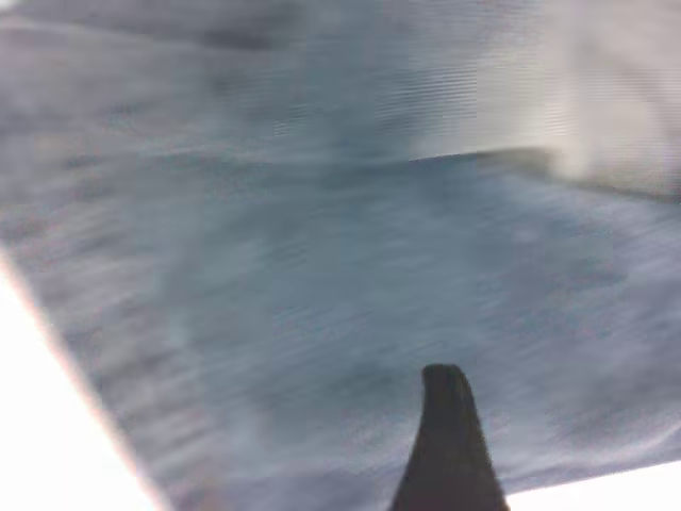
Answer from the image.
Judging by eye, the spot at (662, 402) is 7.3 in from the camera.
A straight line from the spot at (1, 467) to the spot at (86, 458) would be 0.9 in long.
Between the spot at (429, 441) and the spot at (86, 458), the one more in the foreground is the spot at (429, 441).
Measured in 3D, the distance from the spot at (662, 402) to the spot at (42, 399) is 6.6 in.
Relative to the camera, the spot at (73, 418) sits at a depth of 6.8 in.
The photo places the spot at (98, 431) at a depth of 6.8 in.
